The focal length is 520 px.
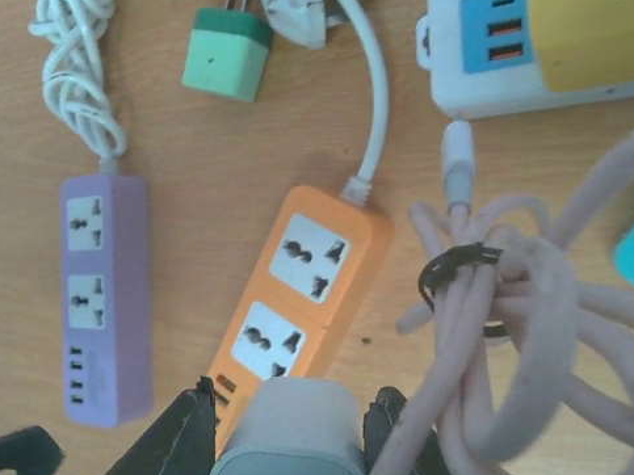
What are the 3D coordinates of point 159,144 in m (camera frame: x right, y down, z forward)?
(-0.103, -0.060, 0.331)

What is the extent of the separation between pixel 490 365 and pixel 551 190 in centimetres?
8.3

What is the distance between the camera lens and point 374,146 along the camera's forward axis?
0.25m

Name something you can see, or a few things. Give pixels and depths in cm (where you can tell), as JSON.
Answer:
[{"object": "green adapter", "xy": [227, 55], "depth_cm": 27.6}, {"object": "orange power strip", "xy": [297, 298], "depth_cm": 25.0}, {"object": "white strip", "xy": [461, 68], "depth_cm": 21.7}, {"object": "pale grey-white plug", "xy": [460, 160], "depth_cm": 12.5}, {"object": "purple power strip", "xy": [104, 298], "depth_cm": 31.0}, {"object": "bundled pinkish cable", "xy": [527, 318]}]

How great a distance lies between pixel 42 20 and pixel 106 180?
125 millimetres

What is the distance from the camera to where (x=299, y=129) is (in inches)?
11.22

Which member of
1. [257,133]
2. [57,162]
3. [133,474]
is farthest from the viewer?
[57,162]

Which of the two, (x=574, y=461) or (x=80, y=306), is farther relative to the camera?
(x=80, y=306)

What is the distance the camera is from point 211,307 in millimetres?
311

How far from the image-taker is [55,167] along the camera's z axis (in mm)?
378

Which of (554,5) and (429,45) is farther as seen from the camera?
(429,45)

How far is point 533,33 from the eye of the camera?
0.495 ft

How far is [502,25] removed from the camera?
0.690 ft

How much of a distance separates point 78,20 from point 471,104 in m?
0.25

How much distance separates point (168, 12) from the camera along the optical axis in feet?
1.08

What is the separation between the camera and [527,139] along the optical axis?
23.4 cm

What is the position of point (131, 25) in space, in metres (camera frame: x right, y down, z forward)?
(-0.127, -0.145, 0.344)

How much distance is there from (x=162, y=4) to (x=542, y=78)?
0.823 feet
